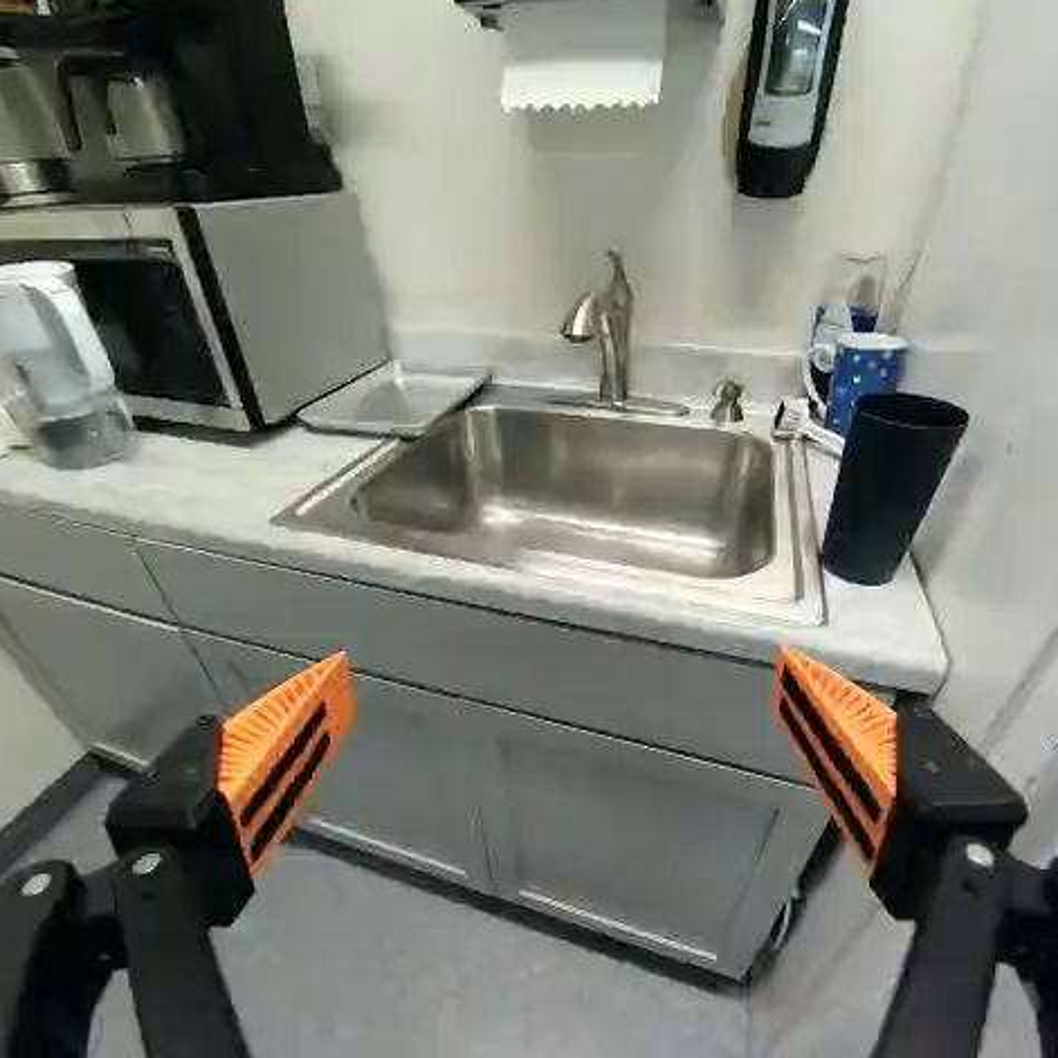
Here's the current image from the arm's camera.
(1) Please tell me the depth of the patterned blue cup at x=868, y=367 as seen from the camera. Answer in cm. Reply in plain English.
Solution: The distance between the lens and the patterned blue cup at x=868, y=367 is 71.6cm.
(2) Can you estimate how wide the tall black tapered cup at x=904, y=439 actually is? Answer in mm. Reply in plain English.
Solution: The tall black tapered cup at x=904, y=439 measures 79mm across.
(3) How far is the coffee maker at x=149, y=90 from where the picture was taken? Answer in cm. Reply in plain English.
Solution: In camera coordinates, the coffee maker at x=149, y=90 has a depth of 70.6cm.
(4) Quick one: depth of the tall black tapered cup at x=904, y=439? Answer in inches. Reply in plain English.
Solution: The tall black tapered cup at x=904, y=439 has a depth from the camera of 17.1in.
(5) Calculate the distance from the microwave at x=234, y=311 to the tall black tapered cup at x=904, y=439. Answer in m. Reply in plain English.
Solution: From the microwave at x=234, y=311 to the tall black tapered cup at x=904, y=439 it is 0.817m.
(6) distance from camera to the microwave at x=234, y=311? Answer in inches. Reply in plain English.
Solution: The estimated depth of the microwave at x=234, y=311 from the camera is 28.6in.
